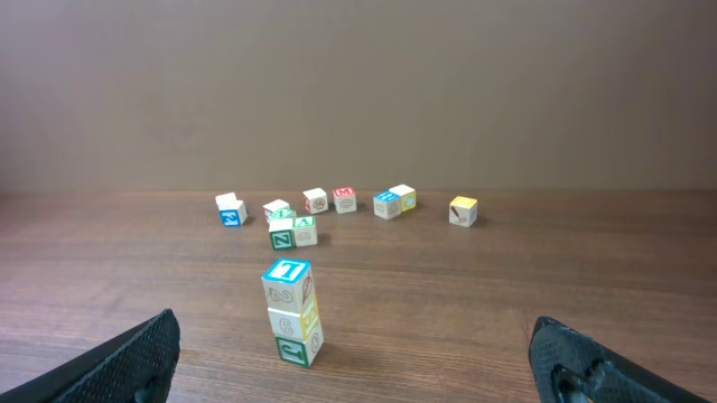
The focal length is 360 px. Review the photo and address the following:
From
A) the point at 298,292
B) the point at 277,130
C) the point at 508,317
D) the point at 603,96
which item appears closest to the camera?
the point at 298,292

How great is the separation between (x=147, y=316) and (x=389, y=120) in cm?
43.3

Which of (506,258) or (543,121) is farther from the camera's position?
(543,121)

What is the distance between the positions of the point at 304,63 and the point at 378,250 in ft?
1.058

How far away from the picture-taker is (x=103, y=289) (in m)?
0.447

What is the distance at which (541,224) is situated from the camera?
0.493 m

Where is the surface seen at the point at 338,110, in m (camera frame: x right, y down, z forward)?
(-0.026, -0.150, 0.603)

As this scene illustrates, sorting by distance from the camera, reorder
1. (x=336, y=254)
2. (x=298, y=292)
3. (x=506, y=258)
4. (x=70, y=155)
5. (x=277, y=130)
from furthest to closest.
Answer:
1. (x=70, y=155)
2. (x=277, y=130)
3. (x=336, y=254)
4. (x=506, y=258)
5. (x=298, y=292)

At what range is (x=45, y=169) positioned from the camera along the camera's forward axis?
2.525 ft

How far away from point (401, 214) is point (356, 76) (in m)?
0.228

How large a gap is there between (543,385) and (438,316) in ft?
0.911

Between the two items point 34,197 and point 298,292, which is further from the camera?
point 34,197

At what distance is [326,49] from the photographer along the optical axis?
22.19 inches

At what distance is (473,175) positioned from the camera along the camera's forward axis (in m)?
0.610

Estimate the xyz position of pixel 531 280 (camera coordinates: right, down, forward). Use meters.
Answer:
(0.192, 0.086, 0.392)

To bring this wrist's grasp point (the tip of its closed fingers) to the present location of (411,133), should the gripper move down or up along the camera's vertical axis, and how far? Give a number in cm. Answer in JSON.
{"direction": "up", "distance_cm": 14.5}

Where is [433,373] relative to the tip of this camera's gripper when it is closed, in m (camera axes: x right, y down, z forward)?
(0.065, 0.108, 0.204)

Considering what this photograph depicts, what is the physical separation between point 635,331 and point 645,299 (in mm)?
54

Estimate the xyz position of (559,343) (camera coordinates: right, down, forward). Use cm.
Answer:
(4.7, 3.2, 8.2)

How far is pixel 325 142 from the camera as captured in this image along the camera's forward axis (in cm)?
63.3

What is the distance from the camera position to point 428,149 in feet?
1.985

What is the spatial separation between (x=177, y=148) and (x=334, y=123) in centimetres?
31.4

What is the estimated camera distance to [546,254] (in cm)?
43.2

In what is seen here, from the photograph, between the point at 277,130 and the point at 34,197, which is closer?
the point at 277,130

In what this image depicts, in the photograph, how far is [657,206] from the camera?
51.0 cm

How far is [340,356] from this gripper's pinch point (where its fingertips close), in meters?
0.250

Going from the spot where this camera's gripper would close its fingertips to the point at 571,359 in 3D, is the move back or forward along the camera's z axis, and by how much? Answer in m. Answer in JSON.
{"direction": "back", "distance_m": 0.018}
